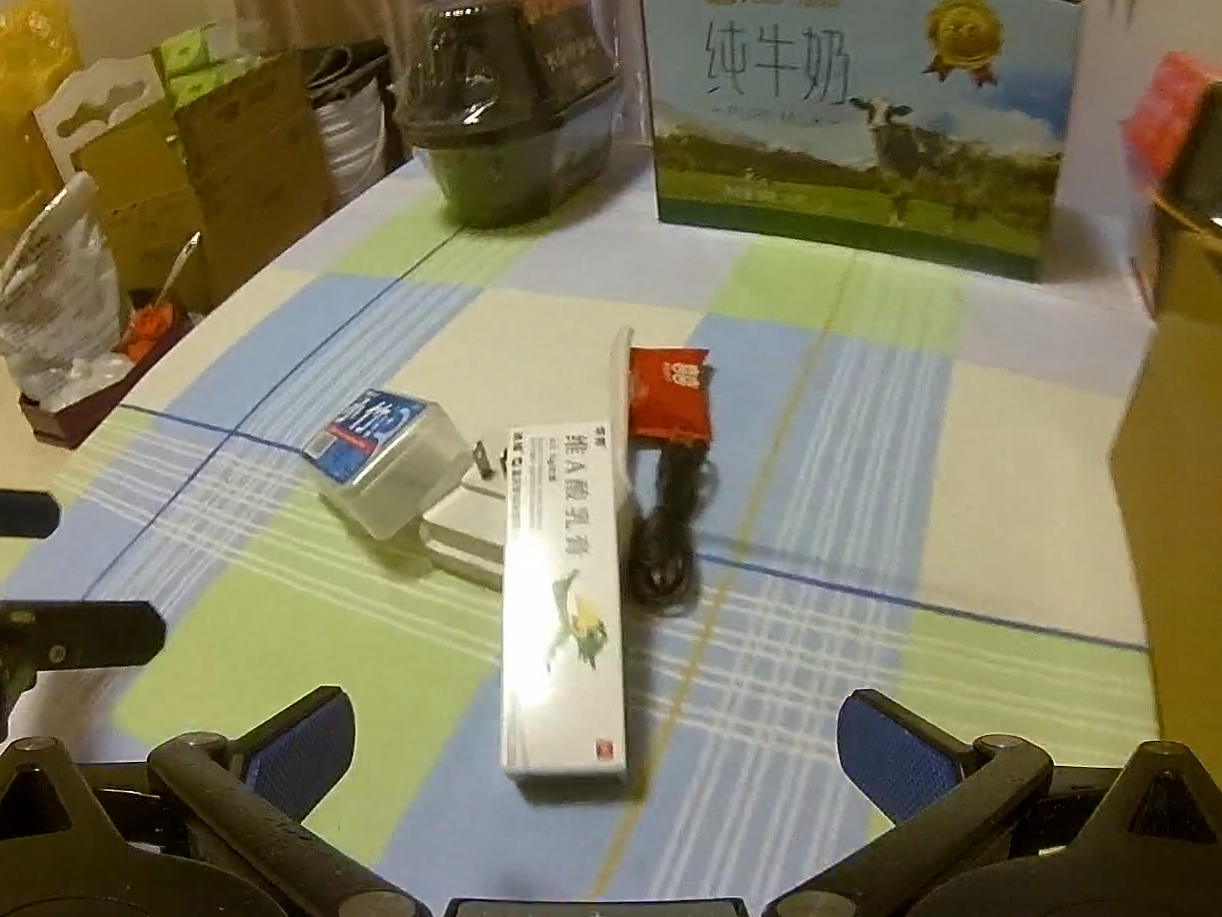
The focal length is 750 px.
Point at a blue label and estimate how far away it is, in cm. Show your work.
Pixel: (364, 433)
Endpoints: (319, 471), (400, 394)
Size in pixels = sqrt((400 - 319)^2 + (471 - 394)^2) = 112 px
Physical size ≈ 4.8 cm
Depth = focal length * physical size / size in pixels = 750 * 4.8 / 112 = 32.1 cm
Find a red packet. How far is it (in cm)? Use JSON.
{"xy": [671, 395], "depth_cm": 34.6}
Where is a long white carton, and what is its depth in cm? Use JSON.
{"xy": [564, 599], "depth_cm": 24.3}
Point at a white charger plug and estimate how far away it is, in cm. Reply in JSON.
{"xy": [467, 540], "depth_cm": 29.1}
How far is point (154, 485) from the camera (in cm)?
37.0
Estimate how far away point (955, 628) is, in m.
0.26
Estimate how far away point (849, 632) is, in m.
0.27
